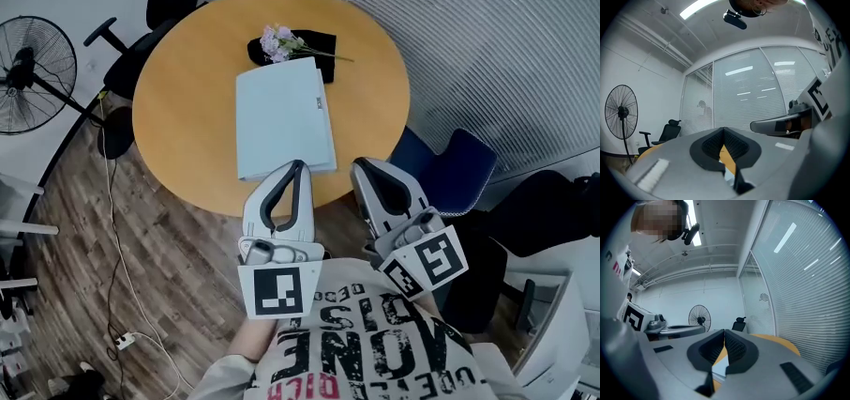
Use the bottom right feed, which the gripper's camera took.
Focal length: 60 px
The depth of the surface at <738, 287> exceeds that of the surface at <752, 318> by 0.87 metres.
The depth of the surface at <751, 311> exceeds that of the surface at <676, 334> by 1.31 metres.
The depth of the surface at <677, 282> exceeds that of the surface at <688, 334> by 2.12 metres.
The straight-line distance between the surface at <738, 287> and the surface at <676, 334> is 2.25 metres.
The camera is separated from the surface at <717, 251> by 2.04 metres.
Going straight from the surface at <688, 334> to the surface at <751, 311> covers 1.49 metres.
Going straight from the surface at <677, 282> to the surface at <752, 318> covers 3.30 metres.
